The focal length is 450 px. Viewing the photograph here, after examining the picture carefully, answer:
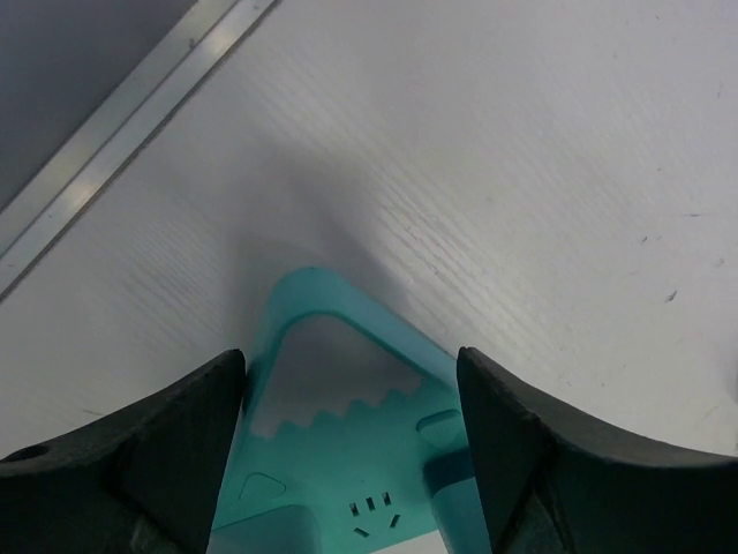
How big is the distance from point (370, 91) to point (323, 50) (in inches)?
0.86

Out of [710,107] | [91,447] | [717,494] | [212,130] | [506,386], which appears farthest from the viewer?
[710,107]

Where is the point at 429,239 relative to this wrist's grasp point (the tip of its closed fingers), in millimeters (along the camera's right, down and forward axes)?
(29, -41, 33)

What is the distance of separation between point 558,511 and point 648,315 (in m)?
0.165

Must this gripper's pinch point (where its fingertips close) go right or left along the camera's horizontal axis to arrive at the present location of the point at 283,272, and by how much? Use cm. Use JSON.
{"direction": "left", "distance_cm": 2.8}

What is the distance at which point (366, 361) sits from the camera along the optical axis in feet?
0.457

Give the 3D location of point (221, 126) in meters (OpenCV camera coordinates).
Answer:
(-0.055, -0.055, 0.160)

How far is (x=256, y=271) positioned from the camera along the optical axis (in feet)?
0.571

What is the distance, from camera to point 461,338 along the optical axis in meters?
0.193

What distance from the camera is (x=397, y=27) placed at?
16.1 centimetres

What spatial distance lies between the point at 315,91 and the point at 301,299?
0.252ft

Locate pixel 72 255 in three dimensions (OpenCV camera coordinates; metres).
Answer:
(-0.112, -0.009, 0.163)

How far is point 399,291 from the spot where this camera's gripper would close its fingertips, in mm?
45

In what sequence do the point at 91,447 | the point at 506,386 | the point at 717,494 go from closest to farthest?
the point at 717,494 → the point at 91,447 → the point at 506,386

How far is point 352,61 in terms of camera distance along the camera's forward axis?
16.2 cm

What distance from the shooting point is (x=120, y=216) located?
0.162 m

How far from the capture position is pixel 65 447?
7.6 cm

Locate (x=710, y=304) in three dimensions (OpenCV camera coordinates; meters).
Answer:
(0.157, 0.011, 0.209)

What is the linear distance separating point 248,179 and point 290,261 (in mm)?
34

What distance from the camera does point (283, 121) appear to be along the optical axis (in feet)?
0.535

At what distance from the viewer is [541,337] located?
199 mm

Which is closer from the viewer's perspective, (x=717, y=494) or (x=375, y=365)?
(x=717, y=494)

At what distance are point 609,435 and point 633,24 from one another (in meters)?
0.170

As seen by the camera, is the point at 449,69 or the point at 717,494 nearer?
the point at 717,494

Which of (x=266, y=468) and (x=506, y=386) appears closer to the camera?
(x=506, y=386)

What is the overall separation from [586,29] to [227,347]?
0.187 metres

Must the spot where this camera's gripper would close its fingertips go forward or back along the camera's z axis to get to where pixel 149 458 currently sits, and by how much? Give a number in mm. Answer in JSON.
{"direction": "back", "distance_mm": 65}
